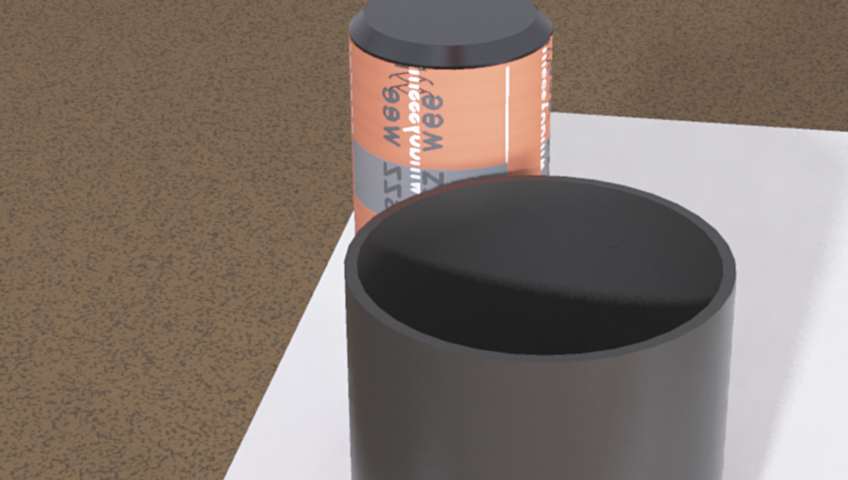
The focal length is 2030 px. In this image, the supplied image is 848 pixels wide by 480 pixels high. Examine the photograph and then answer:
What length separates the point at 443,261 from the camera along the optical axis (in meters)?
0.51

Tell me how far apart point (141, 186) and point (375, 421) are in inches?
39.35

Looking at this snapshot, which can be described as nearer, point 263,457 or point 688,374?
point 688,374

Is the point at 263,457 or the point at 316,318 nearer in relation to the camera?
the point at 263,457

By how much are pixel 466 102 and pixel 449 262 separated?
0.04 meters

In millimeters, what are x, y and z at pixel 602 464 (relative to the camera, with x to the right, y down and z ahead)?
(39, 49, 443)

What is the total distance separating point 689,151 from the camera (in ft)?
2.50

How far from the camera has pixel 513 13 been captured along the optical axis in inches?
20.66

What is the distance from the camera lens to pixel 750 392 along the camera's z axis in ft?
2.01

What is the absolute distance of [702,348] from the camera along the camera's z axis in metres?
0.45

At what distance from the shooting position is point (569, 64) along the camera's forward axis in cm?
162.6

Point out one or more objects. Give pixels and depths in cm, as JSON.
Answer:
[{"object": "mug", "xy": [544, 300], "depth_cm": 52.2}]

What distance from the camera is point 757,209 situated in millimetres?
719

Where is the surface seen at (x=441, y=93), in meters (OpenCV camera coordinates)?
(0.004, -0.037, 0.508)

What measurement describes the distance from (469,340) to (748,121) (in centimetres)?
103.3

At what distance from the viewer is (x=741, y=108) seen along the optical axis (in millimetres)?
1546

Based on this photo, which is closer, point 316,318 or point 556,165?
point 316,318

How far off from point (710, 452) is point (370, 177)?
4.80 inches
